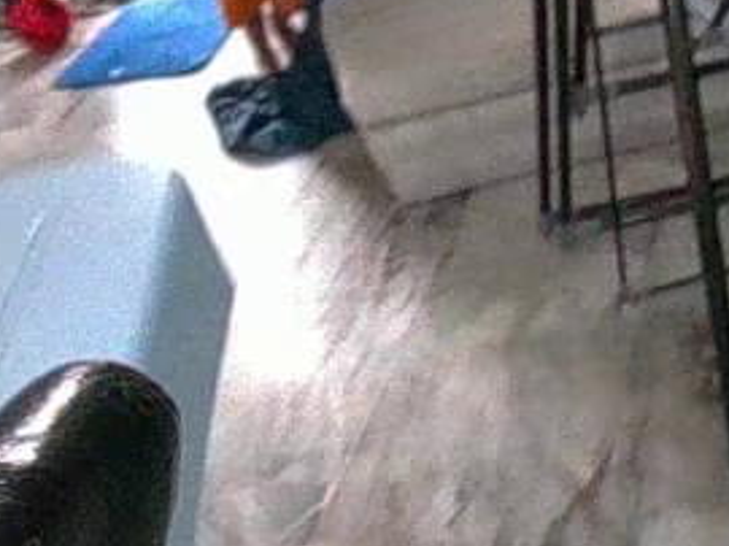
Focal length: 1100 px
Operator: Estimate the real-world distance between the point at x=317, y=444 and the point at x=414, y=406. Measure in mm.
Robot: Approx. 124 mm.
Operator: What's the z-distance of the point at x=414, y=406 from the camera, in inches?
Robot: Approx. 51.4 in.
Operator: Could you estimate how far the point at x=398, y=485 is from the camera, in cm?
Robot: Approx. 120.4 cm.
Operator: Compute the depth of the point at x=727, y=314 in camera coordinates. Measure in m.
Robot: Approx. 0.791 m.
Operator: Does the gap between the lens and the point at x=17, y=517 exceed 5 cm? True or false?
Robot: True.
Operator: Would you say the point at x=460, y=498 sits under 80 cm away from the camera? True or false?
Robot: False.
